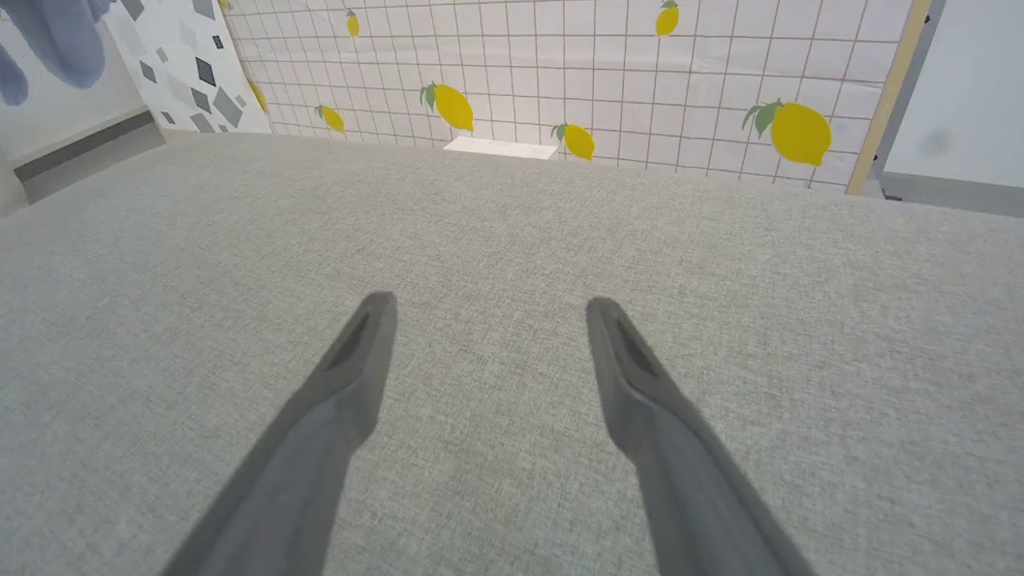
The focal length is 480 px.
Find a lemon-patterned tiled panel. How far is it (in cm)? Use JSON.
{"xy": [579, 34], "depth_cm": 74.9}
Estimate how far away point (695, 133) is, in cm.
75.4
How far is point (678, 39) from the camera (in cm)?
69.1
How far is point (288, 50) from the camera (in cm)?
105.0
